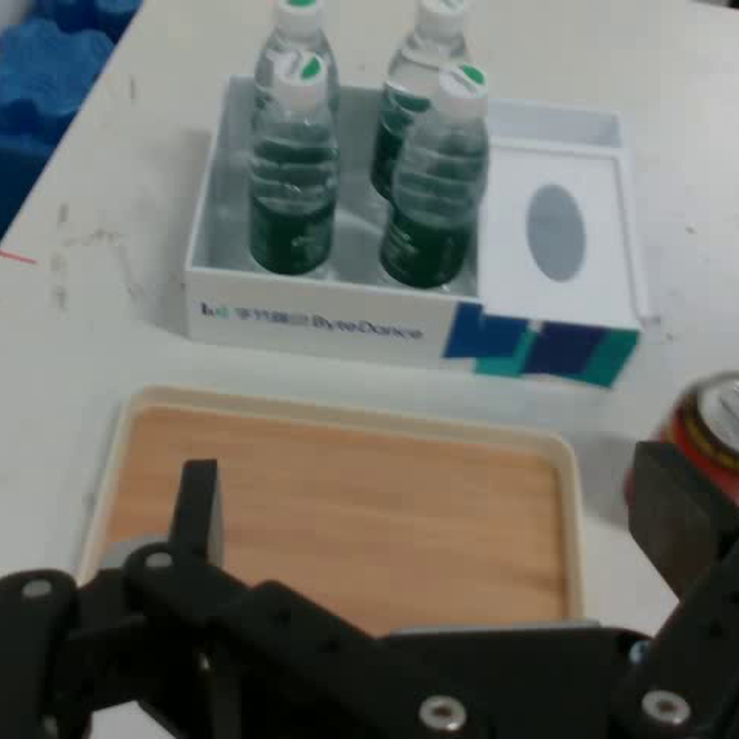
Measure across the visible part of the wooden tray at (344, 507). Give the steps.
True size ≈ 30.0 cm
Opposite edges: (98, 489), (583, 547)
Size in pixels = √((583 - 98)² + (547 - 489)²) = 488 px
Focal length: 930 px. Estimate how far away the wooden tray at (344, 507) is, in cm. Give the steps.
Distance = focal length · true size / size in pixels = 930 · 30.0 / 488 = 57.2 cm
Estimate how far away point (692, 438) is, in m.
0.52
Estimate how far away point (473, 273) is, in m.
0.62
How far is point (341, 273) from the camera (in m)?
0.70
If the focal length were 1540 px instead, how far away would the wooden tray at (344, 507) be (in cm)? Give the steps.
Distance = focal length · true size / size in pixels = 1540 · 30.0 / 488 = 94.7 cm
